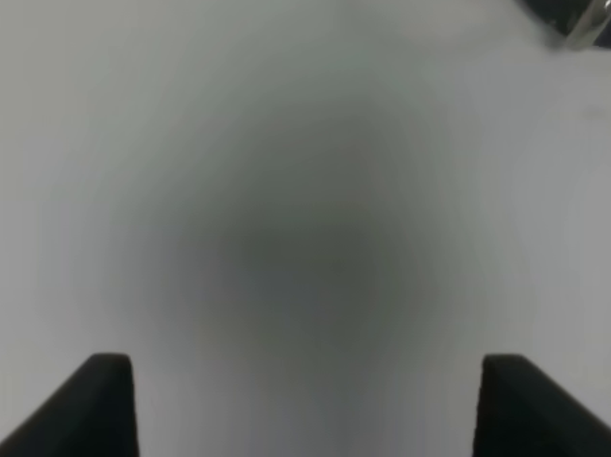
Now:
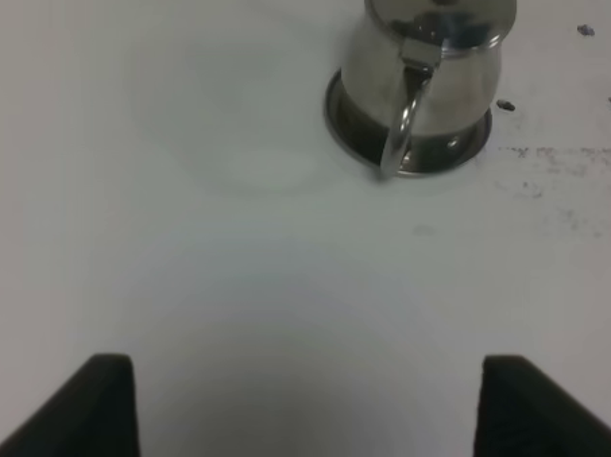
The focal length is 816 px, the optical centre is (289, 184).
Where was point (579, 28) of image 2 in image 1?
out of view
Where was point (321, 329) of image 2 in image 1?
[461, 210]
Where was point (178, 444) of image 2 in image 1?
[300, 306]
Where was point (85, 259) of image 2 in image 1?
[221, 96]
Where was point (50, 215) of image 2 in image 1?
[188, 39]
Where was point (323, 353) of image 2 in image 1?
[459, 237]
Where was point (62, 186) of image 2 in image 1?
[202, 7]
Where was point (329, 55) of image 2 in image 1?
out of view
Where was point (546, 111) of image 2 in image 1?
out of view
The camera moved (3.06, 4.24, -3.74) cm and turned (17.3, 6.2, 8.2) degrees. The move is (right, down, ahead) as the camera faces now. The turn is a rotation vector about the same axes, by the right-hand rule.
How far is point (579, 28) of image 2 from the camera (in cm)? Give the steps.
Match in image 1: out of view, so can't triangulate
Depth by eye ≈ 52.2 cm
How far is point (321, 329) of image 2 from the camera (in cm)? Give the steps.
Match in image 1: (461, 210)
Lens distortion: small
Without the rotation = (461, 210) rotated by (-17.3, -6.2, -8.2) degrees = (397, 443)
Disparity in y = 443 - 329 = 114 px
Pixels from centre = 443 - 184 = 259 px
Depth = (focal length · move down - pixels from centre · move ahead) / disparity = (816 · 4.24 - 259 · (-3.74)) / 114 = (3459.84 - (-968.66)) / 114 = 4428.5 / 114 = 38.8 cm
